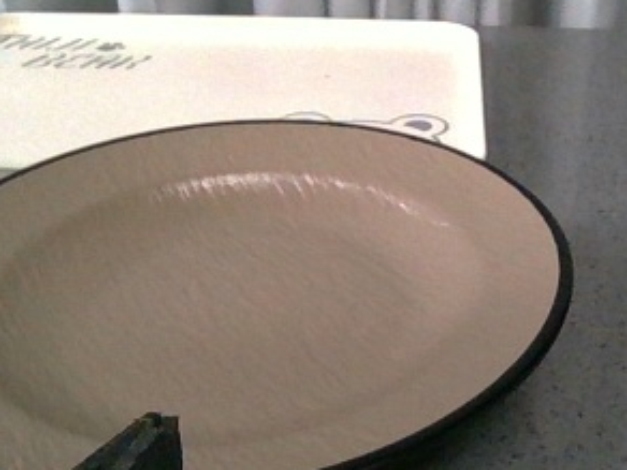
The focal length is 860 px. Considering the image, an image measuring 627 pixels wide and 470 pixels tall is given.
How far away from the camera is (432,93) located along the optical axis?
549 millimetres

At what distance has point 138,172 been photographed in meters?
0.361

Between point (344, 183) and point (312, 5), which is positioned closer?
point (344, 183)

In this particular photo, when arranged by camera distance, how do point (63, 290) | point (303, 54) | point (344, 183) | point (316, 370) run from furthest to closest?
point (303, 54)
point (344, 183)
point (63, 290)
point (316, 370)

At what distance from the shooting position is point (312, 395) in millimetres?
281

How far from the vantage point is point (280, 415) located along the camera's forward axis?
0.271 meters

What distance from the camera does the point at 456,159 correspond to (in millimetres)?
346

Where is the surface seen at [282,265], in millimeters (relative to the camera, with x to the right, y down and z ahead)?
(-11, 12, 332)

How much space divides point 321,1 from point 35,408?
1.684ft

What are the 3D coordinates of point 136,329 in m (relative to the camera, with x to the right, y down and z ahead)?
(-0.060, 0.033, 0.305)

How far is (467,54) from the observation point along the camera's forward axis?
59.1 centimetres

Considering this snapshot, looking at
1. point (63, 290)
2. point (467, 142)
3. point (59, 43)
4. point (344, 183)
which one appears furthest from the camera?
point (59, 43)

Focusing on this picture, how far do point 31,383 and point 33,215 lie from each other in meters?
0.079

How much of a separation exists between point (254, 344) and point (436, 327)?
2.48 inches

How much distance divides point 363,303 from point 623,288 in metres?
0.114

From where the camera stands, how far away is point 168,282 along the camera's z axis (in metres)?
0.324

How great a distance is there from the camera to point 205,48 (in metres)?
0.647

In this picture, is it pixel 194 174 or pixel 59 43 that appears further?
pixel 59 43

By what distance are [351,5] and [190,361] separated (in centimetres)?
47.0

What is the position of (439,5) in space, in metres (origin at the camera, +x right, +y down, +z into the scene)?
(0.103, -0.189, 0.698)

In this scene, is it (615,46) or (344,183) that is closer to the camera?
(344,183)

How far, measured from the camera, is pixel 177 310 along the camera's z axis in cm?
31.2

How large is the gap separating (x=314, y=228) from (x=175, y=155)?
0.068 m
